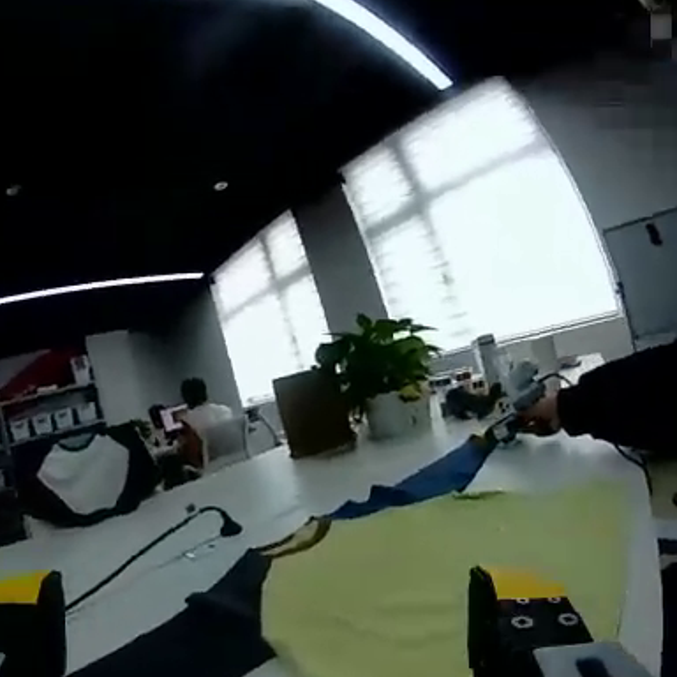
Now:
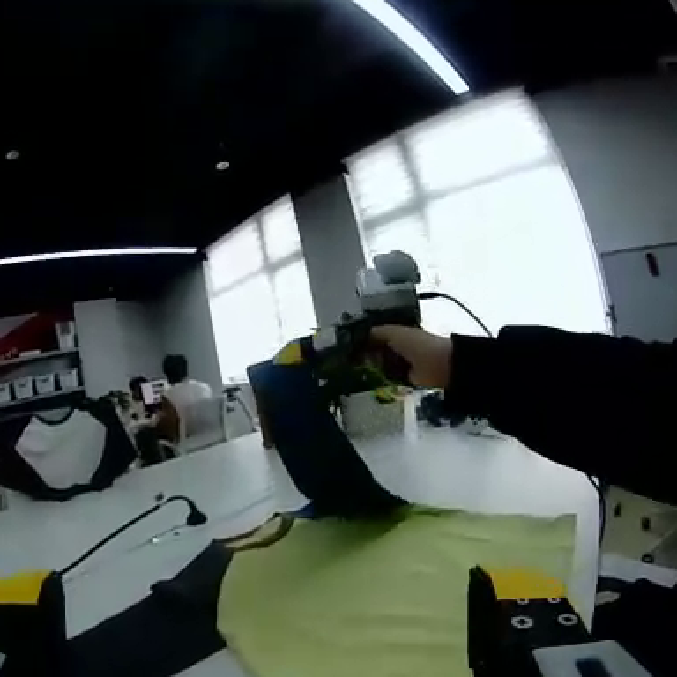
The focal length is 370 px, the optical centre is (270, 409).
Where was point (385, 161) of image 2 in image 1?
[380, 166]
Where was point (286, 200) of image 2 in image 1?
[287, 216]
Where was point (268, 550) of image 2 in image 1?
[307, 554]
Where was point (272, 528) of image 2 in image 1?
[308, 532]
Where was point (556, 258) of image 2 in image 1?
[559, 242]
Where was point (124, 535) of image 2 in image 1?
[154, 553]
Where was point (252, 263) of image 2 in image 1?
[260, 282]
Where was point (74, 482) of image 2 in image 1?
[100, 506]
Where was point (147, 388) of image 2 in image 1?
[166, 415]
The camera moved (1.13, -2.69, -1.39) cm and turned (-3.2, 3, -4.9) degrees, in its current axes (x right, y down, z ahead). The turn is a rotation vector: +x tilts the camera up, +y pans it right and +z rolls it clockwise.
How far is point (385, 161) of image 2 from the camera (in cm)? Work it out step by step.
In image 1: (380, 166)
Lens distortion: too large to triangulate
Depth ≈ 235.2 cm
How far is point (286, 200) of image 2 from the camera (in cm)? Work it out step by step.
In image 1: (287, 216)
Lens distortion: too large to triangulate
Depth ≈ 324.4 cm
